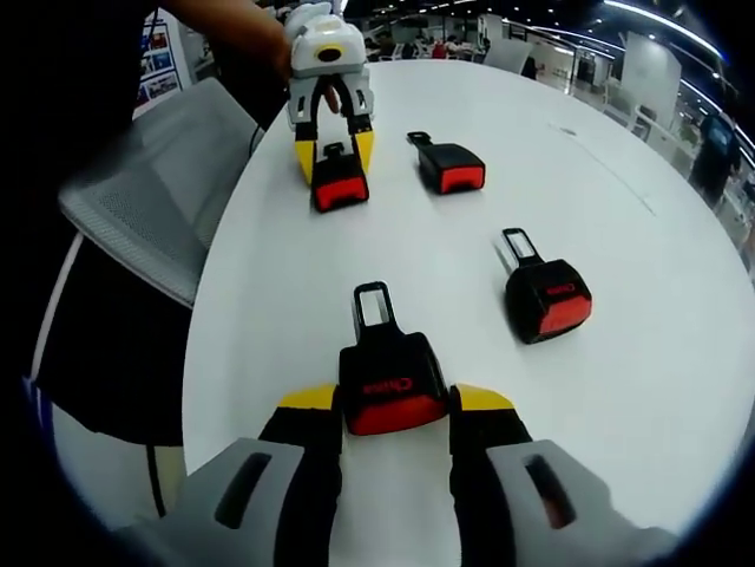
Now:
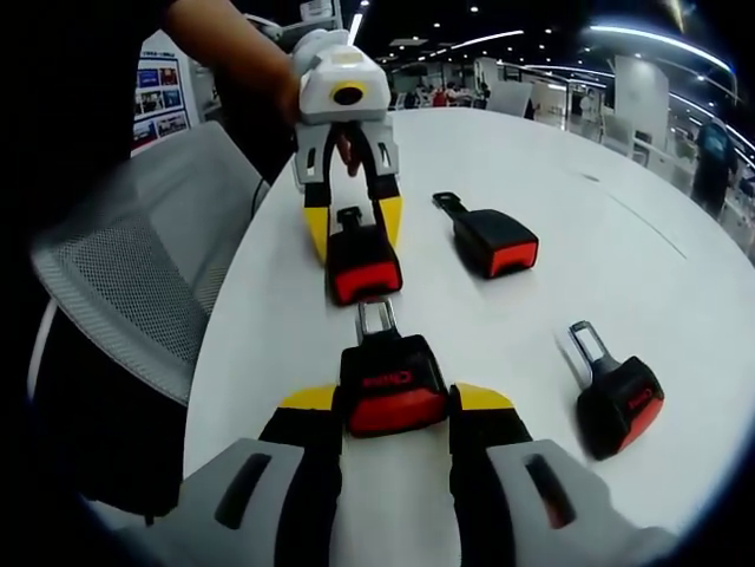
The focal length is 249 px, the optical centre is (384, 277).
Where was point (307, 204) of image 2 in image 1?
[297, 139]
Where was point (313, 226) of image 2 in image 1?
[301, 155]
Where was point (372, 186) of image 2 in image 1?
[350, 123]
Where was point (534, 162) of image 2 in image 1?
[515, 112]
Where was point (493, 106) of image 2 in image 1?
[491, 62]
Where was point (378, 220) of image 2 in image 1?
[354, 150]
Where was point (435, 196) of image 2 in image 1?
[410, 135]
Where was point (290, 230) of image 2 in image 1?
[283, 166]
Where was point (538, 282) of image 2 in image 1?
[486, 200]
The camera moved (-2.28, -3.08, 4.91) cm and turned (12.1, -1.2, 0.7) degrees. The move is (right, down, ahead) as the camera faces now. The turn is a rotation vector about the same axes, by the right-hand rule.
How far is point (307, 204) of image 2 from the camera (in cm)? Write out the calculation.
Match in image 1: (297, 139)
Lens distortion: too large to triangulate
Depth ~ 19.8 cm
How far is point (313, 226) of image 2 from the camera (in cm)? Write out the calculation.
Match in image 1: (301, 155)
Lens distortion: too large to triangulate
Depth ~ 20.1 cm
